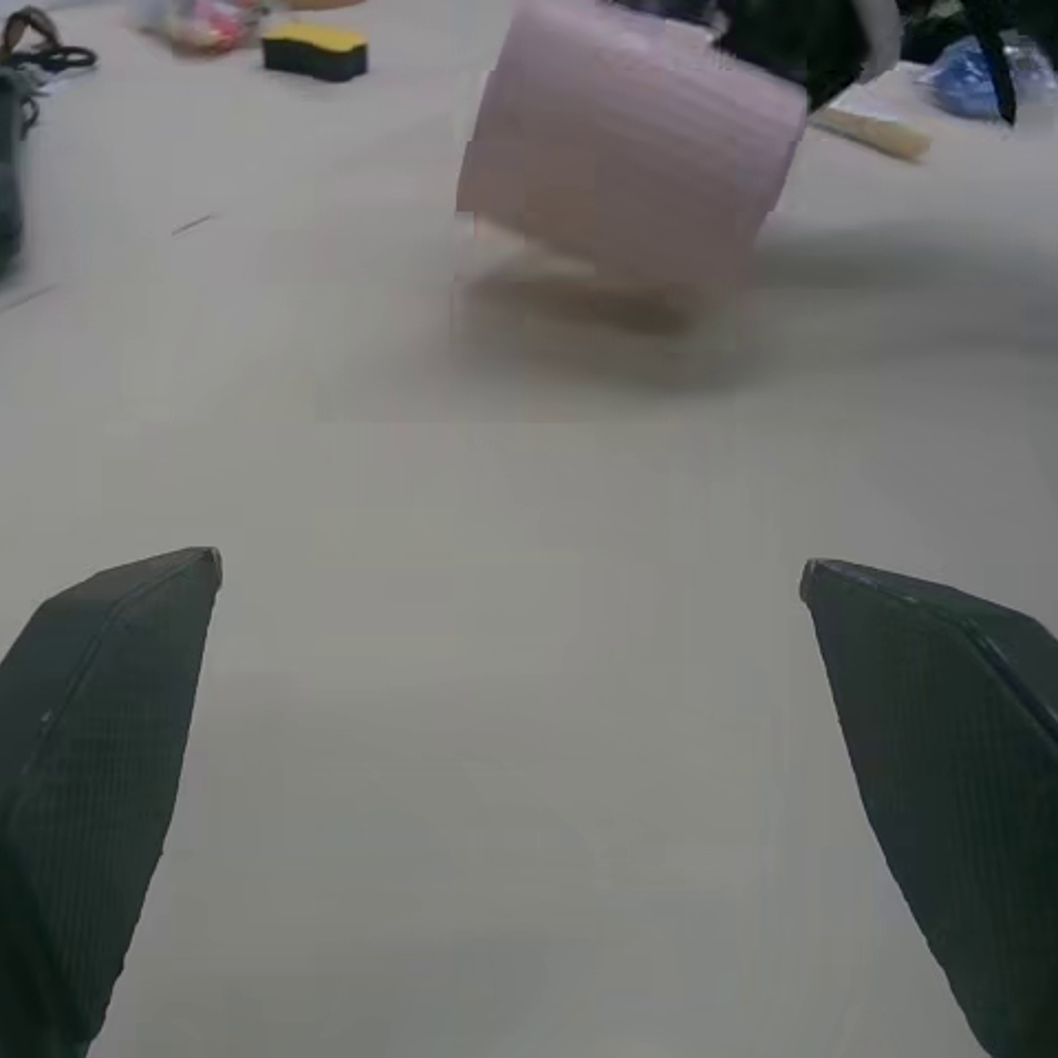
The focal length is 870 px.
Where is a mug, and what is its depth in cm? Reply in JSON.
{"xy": [629, 150], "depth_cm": 27.7}
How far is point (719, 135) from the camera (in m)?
0.273
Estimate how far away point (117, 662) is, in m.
0.072
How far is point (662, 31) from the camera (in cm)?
27.8
